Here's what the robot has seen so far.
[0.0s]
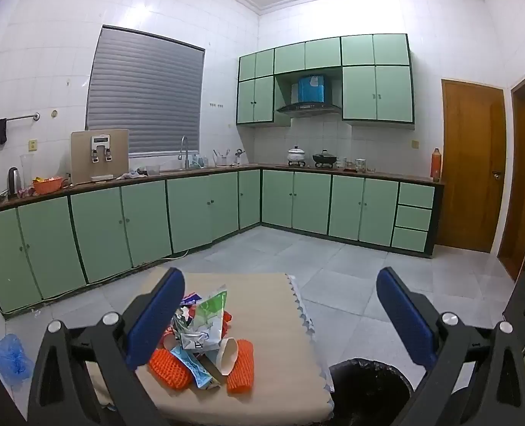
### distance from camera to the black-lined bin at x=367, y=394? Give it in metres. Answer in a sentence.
Seen from the camera, the black-lined bin at x=367, y=394 lies at a depth of 0.59 m.

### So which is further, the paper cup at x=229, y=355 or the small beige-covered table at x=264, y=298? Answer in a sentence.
Ranking the paper cup at x=229, y=355 and the small beige-covered table at x=264, y=298 by depth, the farther comes out as the small beige-covered table.

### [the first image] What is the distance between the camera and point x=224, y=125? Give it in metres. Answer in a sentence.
Looking through the camera, point x=224, y=125 is about 3.02 m away.

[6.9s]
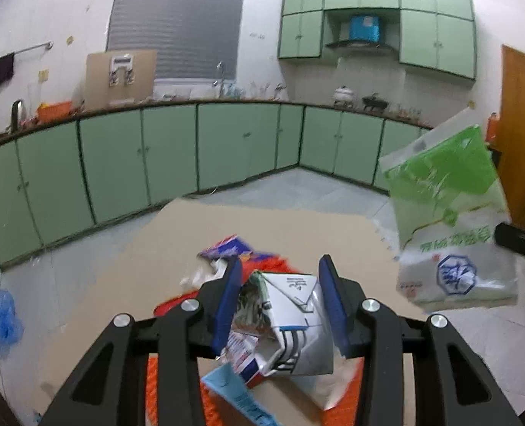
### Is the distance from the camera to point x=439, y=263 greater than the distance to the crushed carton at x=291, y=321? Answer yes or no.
yes

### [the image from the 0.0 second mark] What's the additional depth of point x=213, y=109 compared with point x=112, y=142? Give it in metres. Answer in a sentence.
Along the viewing axis, point x=213, y=109 lies beyond point x=112, y=142 by 1.21 m.

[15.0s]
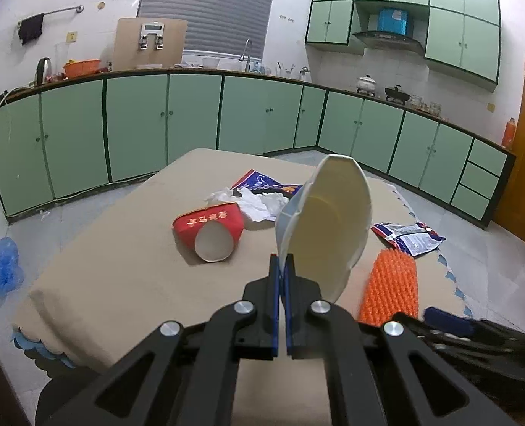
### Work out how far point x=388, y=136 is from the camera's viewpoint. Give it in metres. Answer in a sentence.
From the viewpoint of this photo, point x=388, y=136 is 2.00 m away.

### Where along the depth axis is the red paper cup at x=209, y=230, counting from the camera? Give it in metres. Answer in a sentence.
The camera depth at the red paper cup at x=209, y=230 is 0.26 m.

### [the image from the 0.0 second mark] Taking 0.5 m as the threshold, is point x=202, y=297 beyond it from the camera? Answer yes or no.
yes

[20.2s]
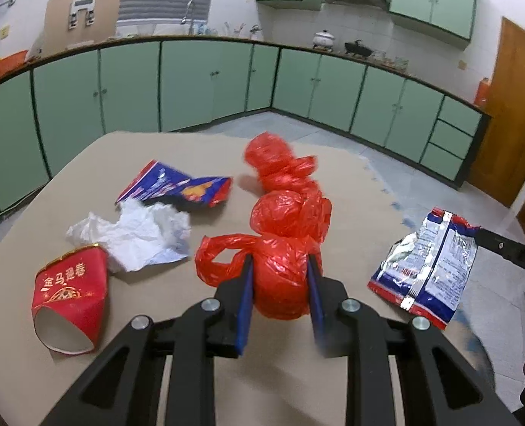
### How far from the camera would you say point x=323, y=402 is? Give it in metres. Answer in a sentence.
The distance between the lens and point x=323, y=402 is 0.12 m.

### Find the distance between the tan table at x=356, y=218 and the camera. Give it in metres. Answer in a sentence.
The distance between the lens and the tan table at x=356, y=218 is 0.28 m.

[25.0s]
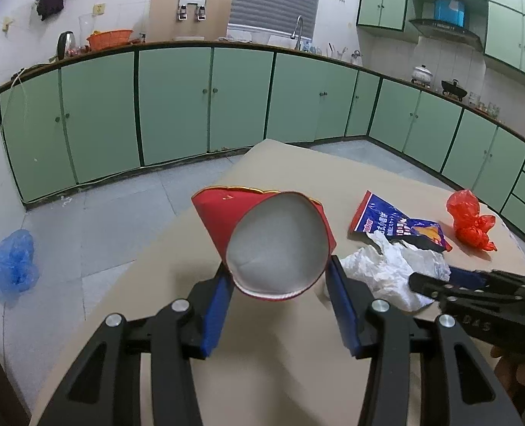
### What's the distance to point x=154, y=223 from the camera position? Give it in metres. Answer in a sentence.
Relative to the camera, point x=154, y=223 sits at a depth of 0.99 m.

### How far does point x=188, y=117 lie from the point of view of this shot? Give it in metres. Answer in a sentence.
The z-distance from the camera to point x=188, y=117 is 1.27 m.

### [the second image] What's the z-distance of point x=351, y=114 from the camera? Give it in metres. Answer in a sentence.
The estimated depth of point x=351, y=114 from the camera is 2.10 m.

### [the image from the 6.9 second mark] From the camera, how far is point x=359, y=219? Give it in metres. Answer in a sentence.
From the lens, point x=359, y=219 is about 0.57 m away.

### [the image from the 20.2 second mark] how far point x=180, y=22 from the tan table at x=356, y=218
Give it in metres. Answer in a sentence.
The 3D distance between point x=180, y=22 and the tan table at x=356, y=218 comes to 2.09 m.

